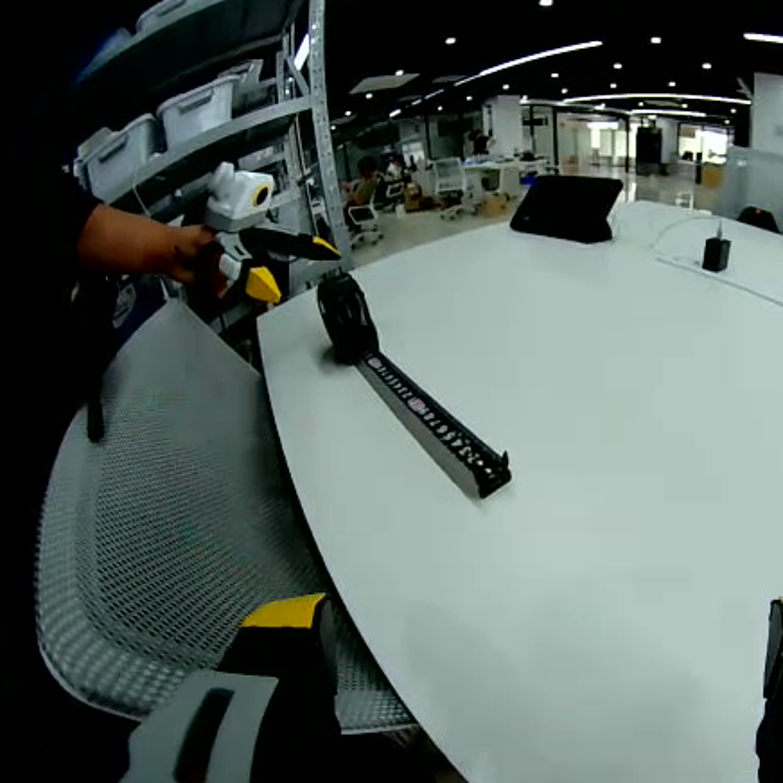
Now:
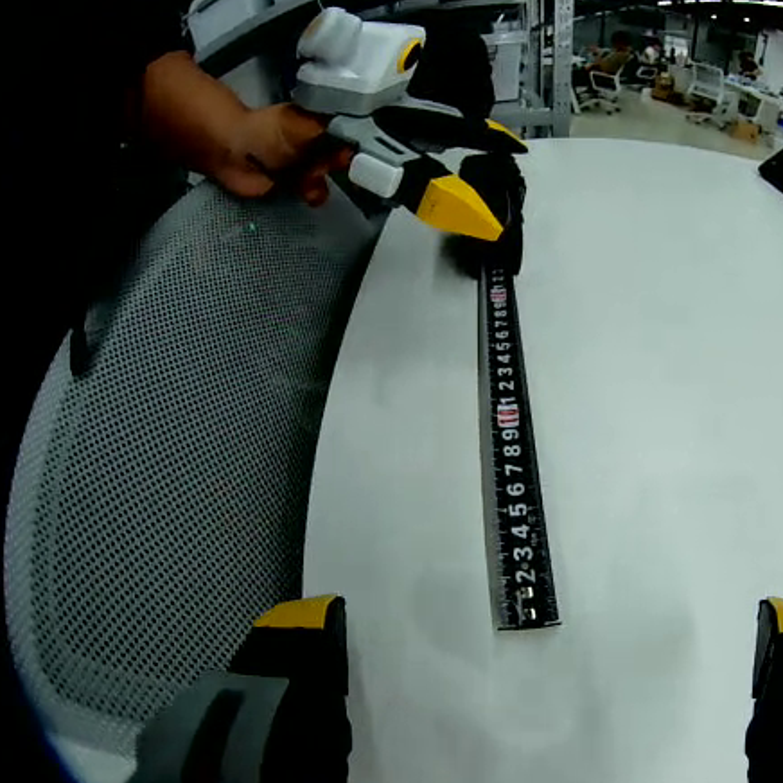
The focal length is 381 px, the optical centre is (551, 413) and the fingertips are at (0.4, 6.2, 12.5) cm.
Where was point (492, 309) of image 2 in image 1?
[377, 371]
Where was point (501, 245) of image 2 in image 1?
[364, 333]
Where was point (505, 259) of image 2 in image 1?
[368, 341]
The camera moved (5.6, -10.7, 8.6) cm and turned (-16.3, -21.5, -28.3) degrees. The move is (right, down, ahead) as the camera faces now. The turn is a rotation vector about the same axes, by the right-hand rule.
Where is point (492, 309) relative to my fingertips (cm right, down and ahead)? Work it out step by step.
Same point in image 1: (377, 371)
Lens distortion: too large to triangulate
Depth by eye ~ 23.8 cm
Right of the camera ~ -3.8 cm
Down from the camera ~ -6.7 cm
Offset = (right, down, depth) - fingertips = (-3.8, -6.7, 23.8) - (0.4, 6.2, 12.5) = (-4.2, -12.9, 11.3) cm
Is that point where the fingertips would close? no
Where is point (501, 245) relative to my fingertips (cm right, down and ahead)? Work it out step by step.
Same point in image 1: (364, 333)
Lens distortion: too large to triangulate
Depth by eye ~ 25.0 cm
Right of the camera ~ -3.5 cm
Down from the camera ~ -11.9 cm
Offset = (right, down, depth) - fingertips = (-3.5, -11.9, 25.0) - (0.4, 6.2, 12.5) = (-3.9, -18.1, 12.5) cm
Is that point where the fingertips would close? no
